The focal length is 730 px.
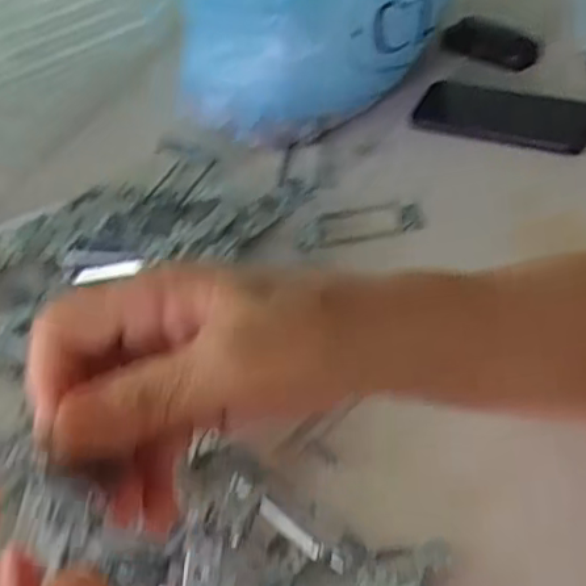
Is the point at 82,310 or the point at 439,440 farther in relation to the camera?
the point at 439,440

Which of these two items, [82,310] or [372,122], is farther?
[372,122]

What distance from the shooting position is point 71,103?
0.813 metres

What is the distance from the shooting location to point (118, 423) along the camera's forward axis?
265mm

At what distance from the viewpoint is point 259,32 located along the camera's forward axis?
66.2 cm

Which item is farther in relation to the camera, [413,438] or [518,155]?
[518,155]

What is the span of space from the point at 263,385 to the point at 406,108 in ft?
1.663

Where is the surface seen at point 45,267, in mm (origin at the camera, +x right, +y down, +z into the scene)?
(-200, -21, 606)

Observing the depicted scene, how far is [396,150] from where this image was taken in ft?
2.254

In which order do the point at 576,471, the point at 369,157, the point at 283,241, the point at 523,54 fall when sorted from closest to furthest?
1. the point at 576,471
2. the point at 283,241
3. the point at 369,157
4. the point at 523,54

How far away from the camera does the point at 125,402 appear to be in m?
0.265

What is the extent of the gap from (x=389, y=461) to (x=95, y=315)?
0.853ft

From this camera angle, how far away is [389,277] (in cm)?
32.0

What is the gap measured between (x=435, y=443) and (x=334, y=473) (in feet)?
0.226

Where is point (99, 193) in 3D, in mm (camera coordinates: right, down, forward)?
(-177, -91, 679)

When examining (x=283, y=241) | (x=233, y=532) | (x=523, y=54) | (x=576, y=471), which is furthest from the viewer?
(x=523, y=54)

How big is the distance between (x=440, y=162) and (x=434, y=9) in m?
0.138

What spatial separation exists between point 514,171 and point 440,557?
365mm

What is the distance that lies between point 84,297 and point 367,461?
0.826ft

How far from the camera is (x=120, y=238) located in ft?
2.067

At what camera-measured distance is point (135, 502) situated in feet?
0.898

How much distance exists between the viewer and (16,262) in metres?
0.626

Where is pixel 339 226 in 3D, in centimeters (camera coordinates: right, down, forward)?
(4.0, -5.7, 62.2)
